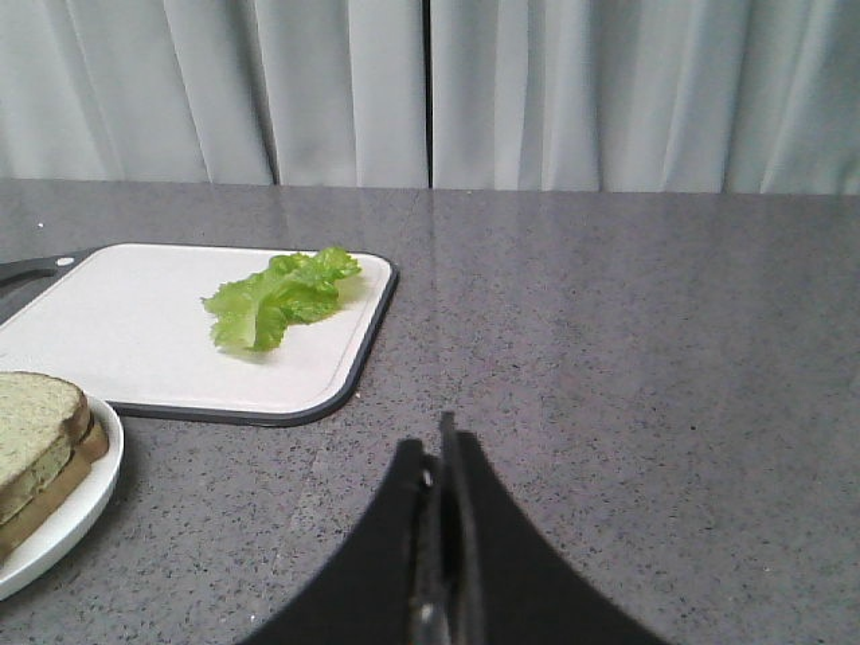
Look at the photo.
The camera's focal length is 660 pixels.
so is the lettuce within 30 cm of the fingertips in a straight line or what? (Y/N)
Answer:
N
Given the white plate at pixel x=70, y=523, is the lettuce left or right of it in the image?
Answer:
Right
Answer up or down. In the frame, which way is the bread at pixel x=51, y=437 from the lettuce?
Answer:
Down
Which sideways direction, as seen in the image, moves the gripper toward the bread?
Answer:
Left
